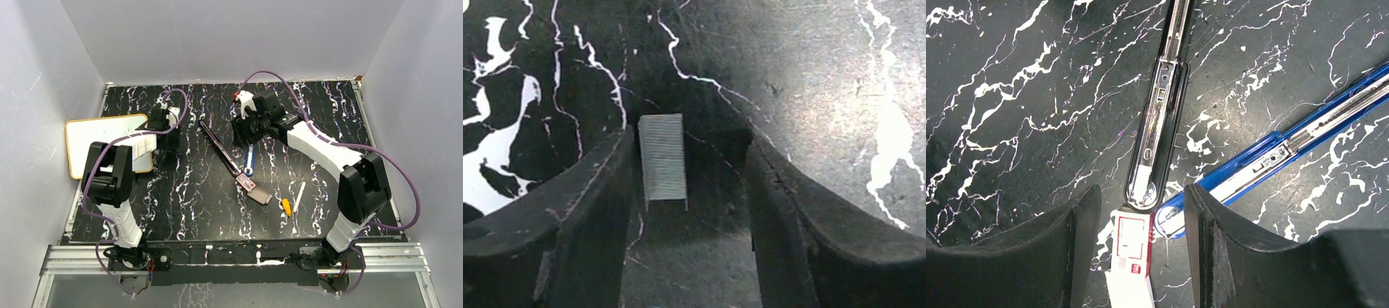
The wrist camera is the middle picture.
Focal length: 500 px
1. How far is the short grey staple strip seen at 662,158 from the end of the gripper fingers?
0.9 centimeters
